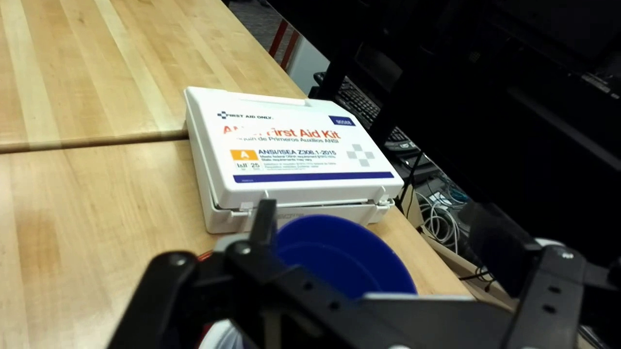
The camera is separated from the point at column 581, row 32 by 65.4 centimetres.
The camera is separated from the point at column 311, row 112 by 46.6 centimetres.
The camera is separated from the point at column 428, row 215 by 187.5 centimetres.
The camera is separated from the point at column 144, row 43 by 57.8 centimetres.
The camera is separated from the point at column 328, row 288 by 9.0 centimetres.
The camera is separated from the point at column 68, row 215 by 32.1 centimetres.
